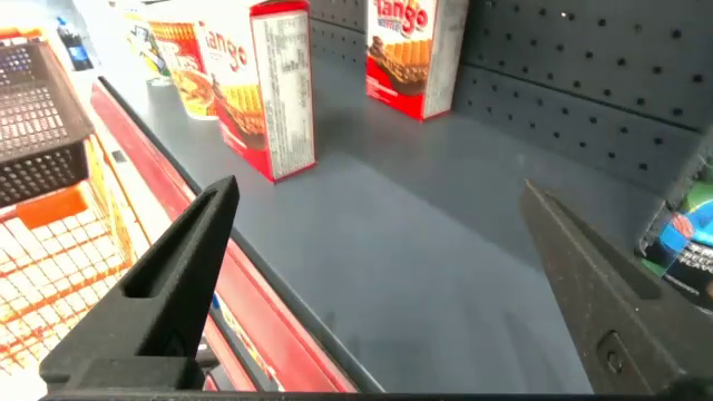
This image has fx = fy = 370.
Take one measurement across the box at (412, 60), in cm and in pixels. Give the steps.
True size ≈ 9.7 cm
Edge pixels: (367, 60), (458, 60)
Size in pixels = 458 - 367 = 91 px
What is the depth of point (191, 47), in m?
0.321
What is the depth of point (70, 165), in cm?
45.8
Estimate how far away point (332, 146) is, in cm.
33.6
